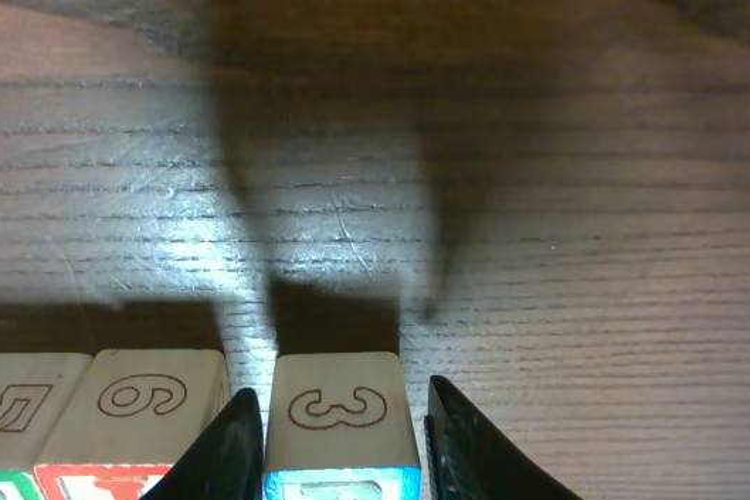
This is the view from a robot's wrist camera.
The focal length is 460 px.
fingertips—the light-wood cube at pixel (340, 432) distance?
0.3 in.
